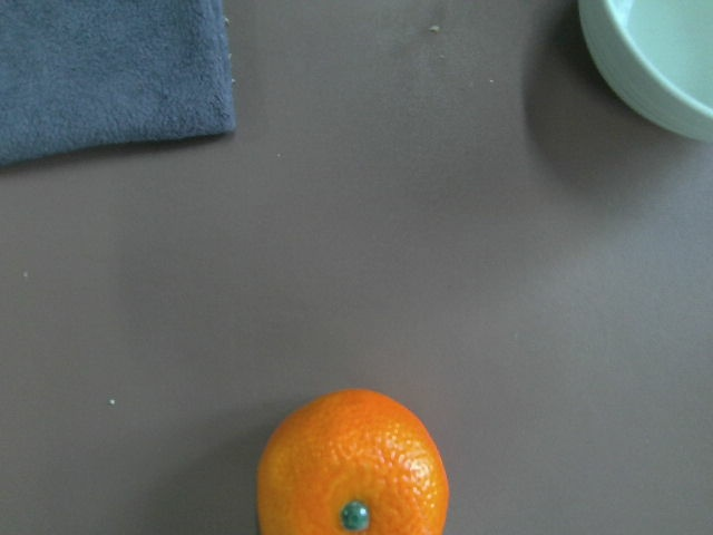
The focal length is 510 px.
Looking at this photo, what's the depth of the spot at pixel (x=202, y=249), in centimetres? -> 23.1 centimetres
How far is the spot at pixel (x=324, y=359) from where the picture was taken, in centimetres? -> 22.8 centimetres
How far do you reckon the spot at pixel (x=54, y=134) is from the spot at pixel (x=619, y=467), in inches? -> 11.2 inches
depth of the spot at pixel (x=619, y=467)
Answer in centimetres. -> 22.5 centimetres
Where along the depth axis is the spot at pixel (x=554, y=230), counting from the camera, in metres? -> 0.233 metres
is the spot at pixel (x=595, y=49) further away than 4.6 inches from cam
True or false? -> True
